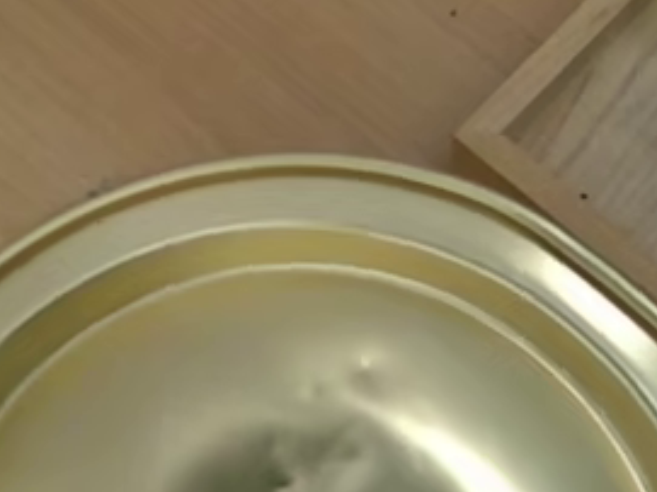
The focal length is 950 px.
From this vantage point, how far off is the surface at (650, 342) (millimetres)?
156
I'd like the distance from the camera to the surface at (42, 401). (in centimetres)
16.3
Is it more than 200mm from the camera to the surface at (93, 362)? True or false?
False.
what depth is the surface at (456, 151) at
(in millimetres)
230
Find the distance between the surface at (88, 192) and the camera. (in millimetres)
255
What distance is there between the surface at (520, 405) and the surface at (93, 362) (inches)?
2.9
